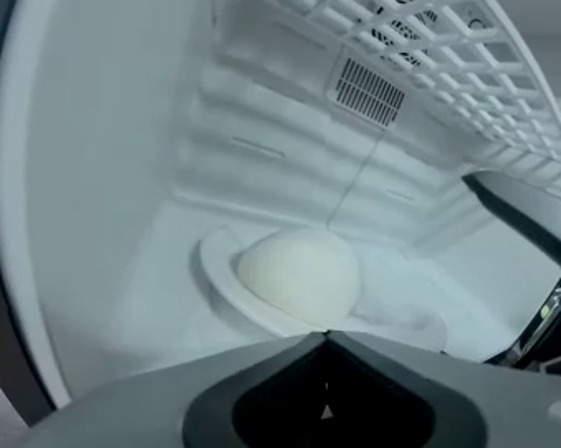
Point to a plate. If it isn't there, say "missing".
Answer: (214,266)
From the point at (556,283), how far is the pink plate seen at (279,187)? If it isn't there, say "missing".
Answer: missing
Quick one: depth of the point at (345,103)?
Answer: About 25.1 cm.
